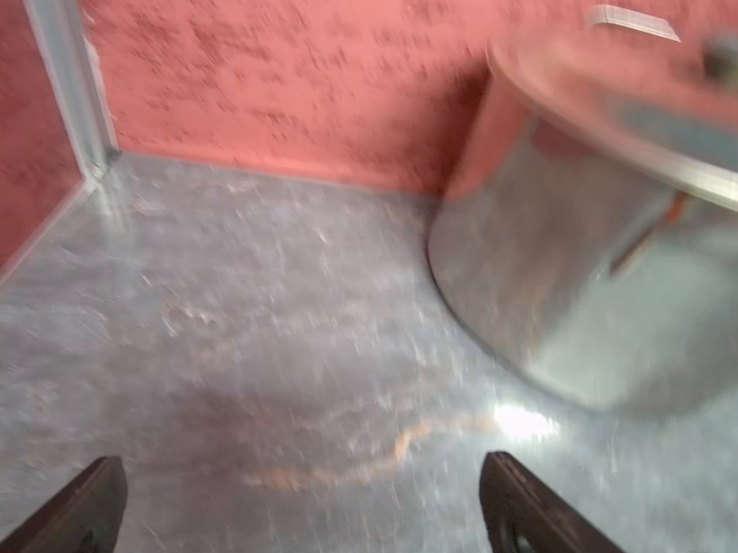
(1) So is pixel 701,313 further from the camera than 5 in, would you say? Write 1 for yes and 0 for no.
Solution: 1
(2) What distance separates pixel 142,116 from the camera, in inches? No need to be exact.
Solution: 15
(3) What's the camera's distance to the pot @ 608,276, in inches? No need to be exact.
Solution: 9
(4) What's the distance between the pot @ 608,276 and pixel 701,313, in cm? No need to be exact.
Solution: 4
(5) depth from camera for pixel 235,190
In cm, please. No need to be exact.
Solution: 38
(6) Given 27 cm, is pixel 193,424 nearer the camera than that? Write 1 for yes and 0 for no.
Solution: 1
